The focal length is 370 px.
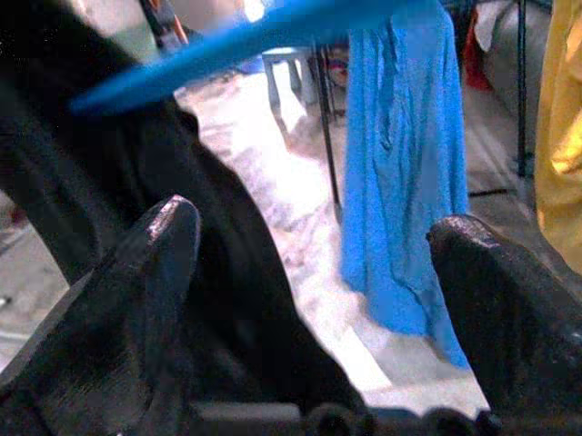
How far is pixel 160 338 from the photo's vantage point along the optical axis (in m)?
0.07

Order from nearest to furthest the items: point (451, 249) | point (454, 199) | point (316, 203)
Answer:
1. point (451, 249)
2. point (454, 199)
3. point (316, 203)

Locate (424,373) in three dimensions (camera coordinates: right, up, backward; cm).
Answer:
(27.8, -33.0, -76.7)

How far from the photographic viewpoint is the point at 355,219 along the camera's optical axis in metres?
0.77

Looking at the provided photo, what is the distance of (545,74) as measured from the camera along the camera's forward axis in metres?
0.67

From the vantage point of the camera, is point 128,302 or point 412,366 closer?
point 128,302

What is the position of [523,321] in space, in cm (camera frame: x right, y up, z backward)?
(4.0, -1.8, -6.3)

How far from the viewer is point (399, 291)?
768mm

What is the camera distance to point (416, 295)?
75.4cm

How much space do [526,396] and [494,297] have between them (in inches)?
0.68

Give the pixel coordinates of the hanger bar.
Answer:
(255, 36)

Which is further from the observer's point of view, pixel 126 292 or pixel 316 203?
pixel 316 203

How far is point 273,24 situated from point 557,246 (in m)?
0.86

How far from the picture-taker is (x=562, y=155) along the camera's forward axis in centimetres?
62.4

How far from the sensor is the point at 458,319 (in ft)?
0.28

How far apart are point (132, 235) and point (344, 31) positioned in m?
0.06

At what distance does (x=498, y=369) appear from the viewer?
0.07 m

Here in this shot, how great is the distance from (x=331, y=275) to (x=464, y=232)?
933mm
